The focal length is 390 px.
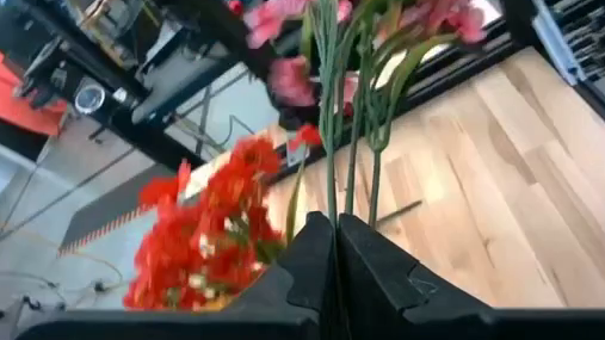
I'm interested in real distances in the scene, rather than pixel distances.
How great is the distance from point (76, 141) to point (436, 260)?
16.725 feet

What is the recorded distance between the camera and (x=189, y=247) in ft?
0.954

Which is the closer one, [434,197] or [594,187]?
[594,187]

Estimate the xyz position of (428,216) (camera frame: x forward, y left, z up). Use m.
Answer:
(0.532, -0.173, -0.064)

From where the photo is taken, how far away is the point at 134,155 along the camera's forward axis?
3.441 metres

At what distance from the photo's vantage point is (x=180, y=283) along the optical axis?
295 mm

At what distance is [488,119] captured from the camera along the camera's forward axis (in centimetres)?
55.9

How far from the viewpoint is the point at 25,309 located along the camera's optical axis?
2.917m

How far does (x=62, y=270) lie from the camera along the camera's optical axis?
3.040m

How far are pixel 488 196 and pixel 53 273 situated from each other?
11.585 feet

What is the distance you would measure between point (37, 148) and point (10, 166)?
0.378 meters

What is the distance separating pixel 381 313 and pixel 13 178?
6140 millimetres

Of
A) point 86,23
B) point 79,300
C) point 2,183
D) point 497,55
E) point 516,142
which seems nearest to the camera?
point 516,142

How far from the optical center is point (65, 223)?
3511 mm

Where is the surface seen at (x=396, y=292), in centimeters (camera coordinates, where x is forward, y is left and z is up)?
(6.4, -1.5, -2.0)

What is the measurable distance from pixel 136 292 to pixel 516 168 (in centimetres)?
45.9

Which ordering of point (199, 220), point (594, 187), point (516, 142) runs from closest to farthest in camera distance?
point (199, 220) → point (594, 187) → point (516, 142)

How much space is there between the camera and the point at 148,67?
1.160m

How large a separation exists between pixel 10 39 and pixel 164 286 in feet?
14.053

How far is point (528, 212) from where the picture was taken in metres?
0.460

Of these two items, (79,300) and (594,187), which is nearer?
(594,187)

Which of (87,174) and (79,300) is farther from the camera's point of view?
(87,174)

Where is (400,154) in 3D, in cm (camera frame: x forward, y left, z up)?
(62.0, -15.6, 2.5)
